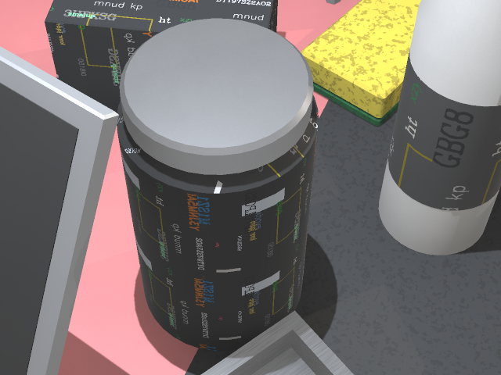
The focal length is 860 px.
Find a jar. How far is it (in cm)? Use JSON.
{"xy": [218, 176], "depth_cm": 32.2}
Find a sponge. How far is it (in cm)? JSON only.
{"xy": [365, 57], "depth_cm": 52.2}
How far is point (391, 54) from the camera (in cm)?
52.4
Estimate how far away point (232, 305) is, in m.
0.388
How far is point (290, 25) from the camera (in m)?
0.581
